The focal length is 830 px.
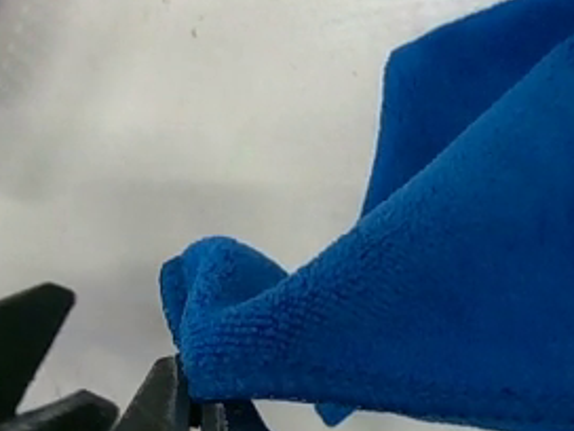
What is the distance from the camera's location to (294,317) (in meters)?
0.125

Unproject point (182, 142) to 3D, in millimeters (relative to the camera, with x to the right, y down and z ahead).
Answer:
(-41, -28, 322)

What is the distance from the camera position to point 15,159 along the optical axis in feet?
1.287

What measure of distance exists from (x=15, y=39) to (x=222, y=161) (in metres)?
0.129

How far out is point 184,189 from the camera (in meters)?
0.328

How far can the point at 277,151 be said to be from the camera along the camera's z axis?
0.296 meters

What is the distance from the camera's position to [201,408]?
12.0 centimetres

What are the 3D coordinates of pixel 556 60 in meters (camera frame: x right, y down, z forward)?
(0.066, -0.038, 0.215)

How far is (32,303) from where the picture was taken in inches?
11.27

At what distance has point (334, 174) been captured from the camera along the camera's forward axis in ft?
0.931

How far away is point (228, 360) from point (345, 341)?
1.8 centimetres

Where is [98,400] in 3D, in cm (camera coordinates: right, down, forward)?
(-5.1, 5.0, 21.9)

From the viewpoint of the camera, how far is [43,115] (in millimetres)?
372

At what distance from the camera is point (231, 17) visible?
0.296 meters

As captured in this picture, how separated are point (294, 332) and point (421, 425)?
0.175m

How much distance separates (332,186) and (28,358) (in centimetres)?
12.5
